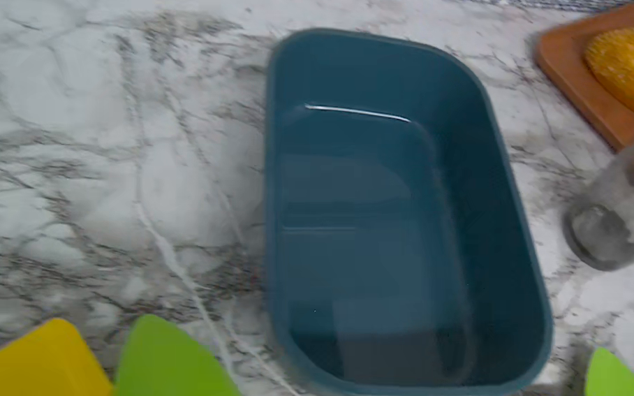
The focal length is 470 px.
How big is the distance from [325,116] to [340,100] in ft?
0.056

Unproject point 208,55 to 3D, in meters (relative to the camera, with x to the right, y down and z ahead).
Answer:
(-0.089, -0.107, 0.388)

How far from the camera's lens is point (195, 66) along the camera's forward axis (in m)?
0.377

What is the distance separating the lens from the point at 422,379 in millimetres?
290

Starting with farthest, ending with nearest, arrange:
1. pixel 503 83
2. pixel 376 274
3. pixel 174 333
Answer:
pixel 503 83
pixel 376 274
pixel 174 333

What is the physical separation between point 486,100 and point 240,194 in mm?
182

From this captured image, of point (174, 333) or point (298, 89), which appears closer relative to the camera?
point (174, 333)

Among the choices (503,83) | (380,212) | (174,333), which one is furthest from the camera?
(503,83)

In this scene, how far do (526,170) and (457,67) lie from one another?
0.382 feet

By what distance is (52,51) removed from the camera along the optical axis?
35.1 cm

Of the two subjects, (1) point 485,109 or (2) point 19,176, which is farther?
(1) point 485,109

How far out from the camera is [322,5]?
0.452 m

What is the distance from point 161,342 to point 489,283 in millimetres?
207

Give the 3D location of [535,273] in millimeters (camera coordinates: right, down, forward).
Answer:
(126, 42, 274)

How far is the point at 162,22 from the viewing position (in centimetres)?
39.2

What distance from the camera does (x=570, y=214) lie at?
377 millimetres

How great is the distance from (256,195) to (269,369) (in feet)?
0.372

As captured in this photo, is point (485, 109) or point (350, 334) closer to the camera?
point (350, 334)

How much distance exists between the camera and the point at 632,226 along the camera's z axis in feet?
1.085

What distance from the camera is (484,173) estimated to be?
0.326m

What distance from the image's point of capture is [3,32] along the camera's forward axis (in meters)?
0.349

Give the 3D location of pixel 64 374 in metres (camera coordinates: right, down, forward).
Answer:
(-0.131, 0.086, 0.233)

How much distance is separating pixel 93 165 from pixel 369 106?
0.209 m
